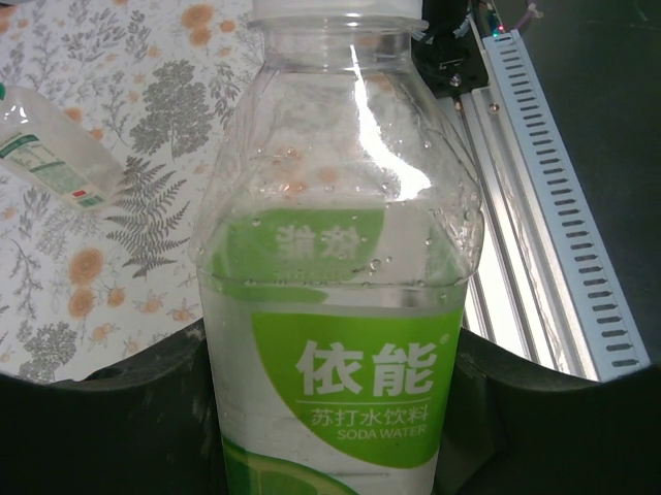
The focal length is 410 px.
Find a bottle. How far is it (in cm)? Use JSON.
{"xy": [52, 155], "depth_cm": 37.1}
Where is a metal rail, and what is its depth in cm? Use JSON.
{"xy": [537, 206], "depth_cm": 37.2}
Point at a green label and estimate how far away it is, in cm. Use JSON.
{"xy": [341, 340], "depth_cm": 7.0}
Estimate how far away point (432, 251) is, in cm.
7.1
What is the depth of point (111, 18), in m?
0.578
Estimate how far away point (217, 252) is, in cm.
7.4
